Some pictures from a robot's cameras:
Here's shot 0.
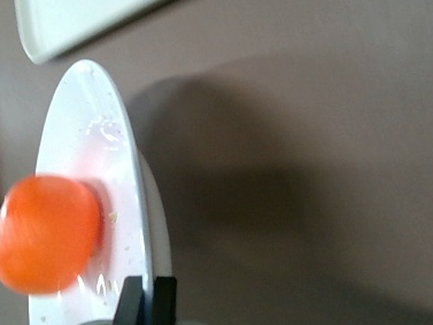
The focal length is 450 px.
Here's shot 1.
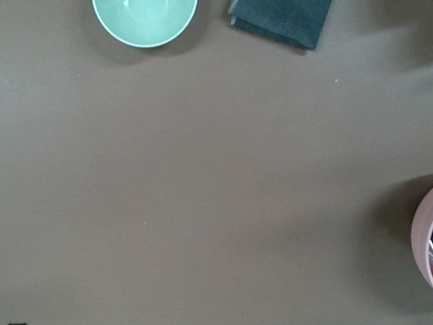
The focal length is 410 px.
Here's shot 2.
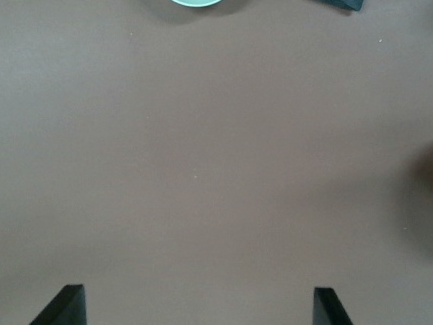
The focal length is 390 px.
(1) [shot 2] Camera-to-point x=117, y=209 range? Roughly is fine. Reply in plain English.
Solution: Point x=117, y=209 lies at roughly 57 cm from the camera.
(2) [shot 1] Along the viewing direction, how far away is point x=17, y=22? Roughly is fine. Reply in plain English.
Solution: Relative to the camera, point x=17, y=22 sits at a depth of 50 cm.
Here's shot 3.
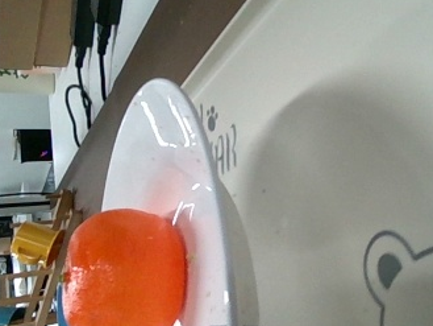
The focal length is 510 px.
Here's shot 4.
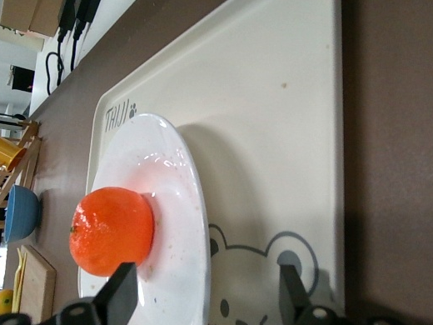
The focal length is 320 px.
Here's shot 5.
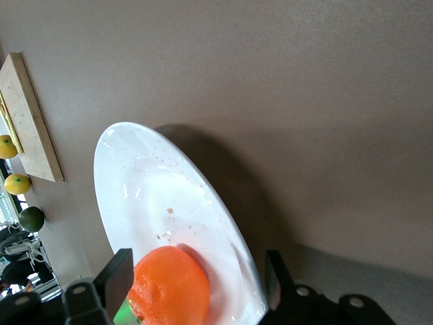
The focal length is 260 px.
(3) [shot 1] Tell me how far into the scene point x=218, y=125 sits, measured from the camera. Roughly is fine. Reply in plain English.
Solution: The distance between the camera and point x=218, y=125 comes out to 54 cm.
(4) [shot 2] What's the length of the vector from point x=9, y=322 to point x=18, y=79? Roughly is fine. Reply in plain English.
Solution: The actual distance between point x=9, y=322 and point x=18, y=79 is close to 38 cm.
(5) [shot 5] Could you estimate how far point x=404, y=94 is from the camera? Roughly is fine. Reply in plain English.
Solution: In camera coordinates, point x=404, y=94 has a depth of 10 cm.
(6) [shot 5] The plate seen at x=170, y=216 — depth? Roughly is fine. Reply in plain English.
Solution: The z-distance from the camera to the plate seen at x=170, y=216 is 25 cm.
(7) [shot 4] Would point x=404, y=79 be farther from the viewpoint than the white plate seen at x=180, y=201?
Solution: no
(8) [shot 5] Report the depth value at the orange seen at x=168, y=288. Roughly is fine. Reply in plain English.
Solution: Relative to the camera, the orange seen at x=168, y=288 sits at a depth of 20 cm.
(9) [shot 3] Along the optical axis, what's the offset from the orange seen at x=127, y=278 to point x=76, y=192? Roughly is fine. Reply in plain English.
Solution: From the camera, point x=76, y=192 is more distant than the orange seen at x=127, y=278 by 71 cm.
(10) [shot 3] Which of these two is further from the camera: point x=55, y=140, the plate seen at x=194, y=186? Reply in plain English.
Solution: Depth comparison of point x=55, y=140 and the plate seen at x=194, y=186: the farther is point x=55, y=140.
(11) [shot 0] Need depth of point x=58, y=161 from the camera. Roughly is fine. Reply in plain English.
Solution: Looking through the camera, point x=58, y=161 is about 27 cm away.
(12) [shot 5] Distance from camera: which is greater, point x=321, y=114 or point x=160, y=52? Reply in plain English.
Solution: Comparing how far point x=321, y=114 and point x=160, y=52 are from the camera, the farther is point x=160, y=52.
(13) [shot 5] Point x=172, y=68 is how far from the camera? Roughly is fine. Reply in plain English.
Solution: By my estimate, point x=172, y=68 is 19 cm from the camera.
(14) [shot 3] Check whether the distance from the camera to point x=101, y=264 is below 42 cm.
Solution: yes
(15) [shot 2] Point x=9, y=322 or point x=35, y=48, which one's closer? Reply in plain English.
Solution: Out of point x=35, y=48 and point x=9, y=322, closest to the camera is point x=35, y=48.
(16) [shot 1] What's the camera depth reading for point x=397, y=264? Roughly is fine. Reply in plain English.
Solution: Relative to the camera, point x=397, y=264 sits at a depth of 59 cm.
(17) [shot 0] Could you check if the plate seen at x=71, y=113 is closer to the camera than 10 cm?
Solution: no
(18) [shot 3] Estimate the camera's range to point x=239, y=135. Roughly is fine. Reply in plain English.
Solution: From the lens, point x=239, y=135 is about 33 cm away.
